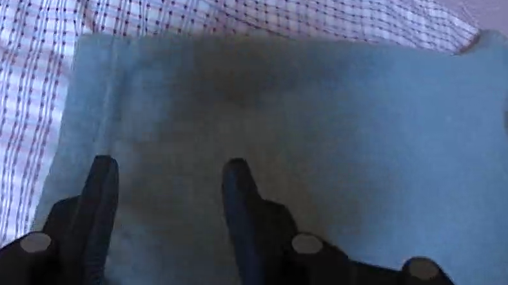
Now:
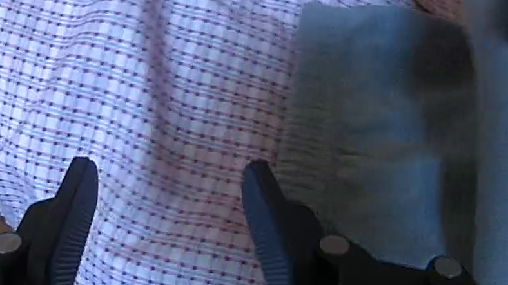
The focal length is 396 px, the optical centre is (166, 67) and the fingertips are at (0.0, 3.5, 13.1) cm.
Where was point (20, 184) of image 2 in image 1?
out of view
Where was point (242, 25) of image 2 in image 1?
[15, 65]
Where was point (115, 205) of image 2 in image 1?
out of view
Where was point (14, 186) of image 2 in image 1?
out of view
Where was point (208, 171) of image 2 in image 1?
out of view
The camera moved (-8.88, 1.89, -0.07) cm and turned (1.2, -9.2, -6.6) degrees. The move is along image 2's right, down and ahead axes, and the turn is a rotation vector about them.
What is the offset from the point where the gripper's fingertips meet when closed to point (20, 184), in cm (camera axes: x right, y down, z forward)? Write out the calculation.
In image 1: out of view, so can't triangulate
Depth by eye ~ 19.8 cm
Right of the camera ~ -7.9 cm
Down from the camera ~ 6.4 cm
From the fingertips = (right, down, depth) - fingertips = (-7.9, 6.4, 19.8) - (0.0, 3.5, 13.1) = (-7.9, 2.9, 6.7) cm
Between the fingers? no
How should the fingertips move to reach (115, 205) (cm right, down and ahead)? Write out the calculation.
In image 1: out of view, so can't triangulate
Depth by eye ~ 18.2 cm
Right of the camera ~ -2.5 cm
Down from the camera ~ 6.7 cm
From the fingertips = (right, down, depth) - fingertips = (-2.5, 6.7, 18.2) - (0.0, 3.5, 13.1) = (-2.5, 3.2, 5.1) cm
Between the fingers? no
